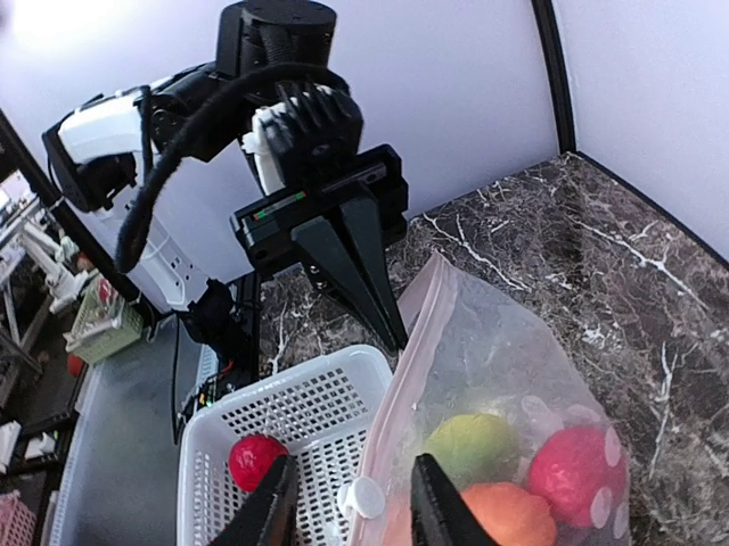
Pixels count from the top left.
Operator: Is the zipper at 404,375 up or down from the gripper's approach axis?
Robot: down
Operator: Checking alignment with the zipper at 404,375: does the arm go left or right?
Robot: right
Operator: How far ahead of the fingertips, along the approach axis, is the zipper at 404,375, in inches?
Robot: 2.6 inches
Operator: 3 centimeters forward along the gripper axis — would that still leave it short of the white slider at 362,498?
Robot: no
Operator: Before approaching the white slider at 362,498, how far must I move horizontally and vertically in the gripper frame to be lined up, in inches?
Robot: right by 0.1 inches; down by 1.4 inches
